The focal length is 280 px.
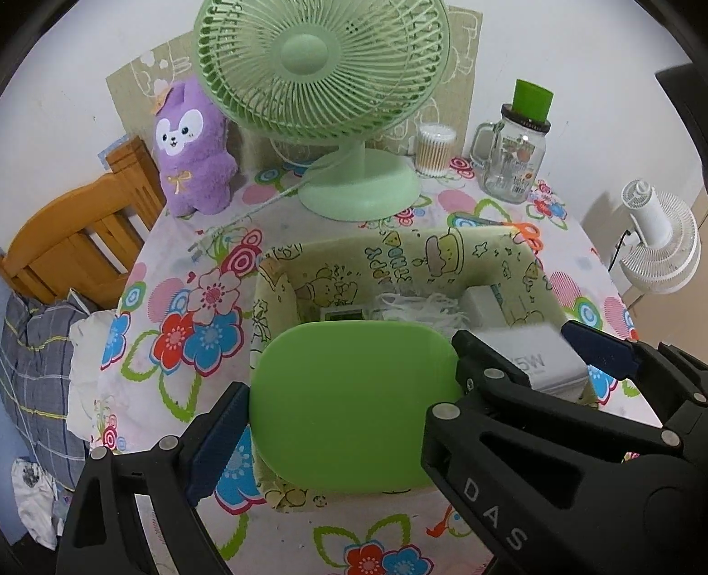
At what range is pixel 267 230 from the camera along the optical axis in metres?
0.339

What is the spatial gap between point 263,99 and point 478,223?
0.289 meters

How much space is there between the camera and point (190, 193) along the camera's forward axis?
335 millimetres

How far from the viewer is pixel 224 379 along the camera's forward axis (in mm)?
227

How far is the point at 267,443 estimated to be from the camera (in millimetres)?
94

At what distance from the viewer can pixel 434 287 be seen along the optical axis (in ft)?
0.738

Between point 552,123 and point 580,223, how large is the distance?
0.360 meters

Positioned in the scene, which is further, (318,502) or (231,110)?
(231,110)

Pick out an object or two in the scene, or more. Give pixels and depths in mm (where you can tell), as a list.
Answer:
- wooden chair (72, 241)
- flat green rounded block (353, 404): 100 mm
- yellow cartoon-print fabric box (399, 259): 199 mm

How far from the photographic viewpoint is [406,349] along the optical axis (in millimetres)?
110

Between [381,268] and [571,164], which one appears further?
[571,164]

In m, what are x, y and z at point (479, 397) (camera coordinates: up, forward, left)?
(-0.034, 0.075, -0.039)

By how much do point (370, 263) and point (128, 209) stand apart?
21.92 inches

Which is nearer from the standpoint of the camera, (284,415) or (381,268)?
(284,415)

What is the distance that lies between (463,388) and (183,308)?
0.298 metres

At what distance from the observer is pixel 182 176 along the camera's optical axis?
0.315 meters

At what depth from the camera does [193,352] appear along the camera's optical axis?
0.244m

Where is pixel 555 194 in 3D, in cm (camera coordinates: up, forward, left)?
(17.4, 38.2, -35.7)
